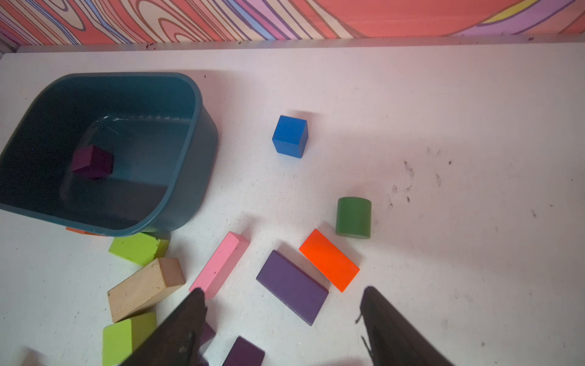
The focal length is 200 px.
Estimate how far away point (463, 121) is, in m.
0.21
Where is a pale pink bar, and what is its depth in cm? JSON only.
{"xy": [218, 268], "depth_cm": 18.9}
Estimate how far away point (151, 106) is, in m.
0.28
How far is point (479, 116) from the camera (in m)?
0.21
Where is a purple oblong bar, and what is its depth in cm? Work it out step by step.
Pixel: (297, 290)
Opposite edges: (264, 265), (320, 308)
Span in pixels = sqrt((320 - 264)^2 + (308 - 265)^2) = 71 px
Physical span: about 6.0 cm
Depth = focal length * physical span / span in pixels = 200 * 6.0 / 71 = 16.9 cm
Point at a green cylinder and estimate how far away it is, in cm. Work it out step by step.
Pixel: (354, 207)
Opposite edges: (352, 237), (354, 197)
Span in pixels = sqrt((354 - 352)^2 + (237 - 197)^2) = 40 px
Physical span: about 3.3 cm
Depth = focal length * physical span / span in pixels = 200 * 3.3 / 40 = 16.5 cm
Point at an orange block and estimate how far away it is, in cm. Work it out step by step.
Pixel: (320, 250)
Opposite edges: (319, 270), (338, 249)
Span in pixels = sqrt((338 - 319)^2 + (270 - 249)^2) = 28 px
Physical span: about 2.5 cm
Depth = focal length * physical span / span in pixels = 200 * 2.5 / 28 = 17.9 cm
